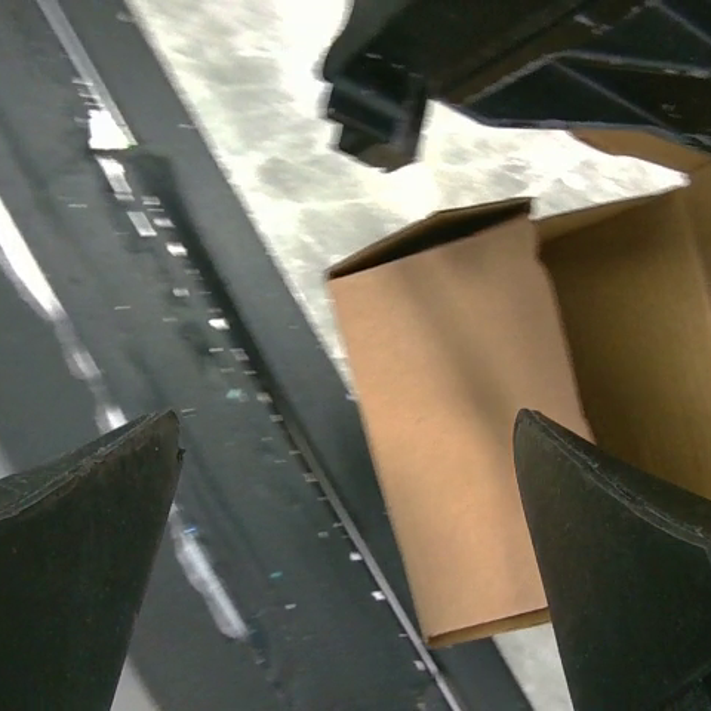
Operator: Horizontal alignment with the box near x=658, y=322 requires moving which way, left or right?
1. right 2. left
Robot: 1
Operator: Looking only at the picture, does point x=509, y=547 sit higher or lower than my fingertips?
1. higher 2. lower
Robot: 2
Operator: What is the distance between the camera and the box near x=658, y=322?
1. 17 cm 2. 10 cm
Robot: 1
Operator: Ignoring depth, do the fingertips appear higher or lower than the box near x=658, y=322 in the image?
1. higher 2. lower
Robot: 2
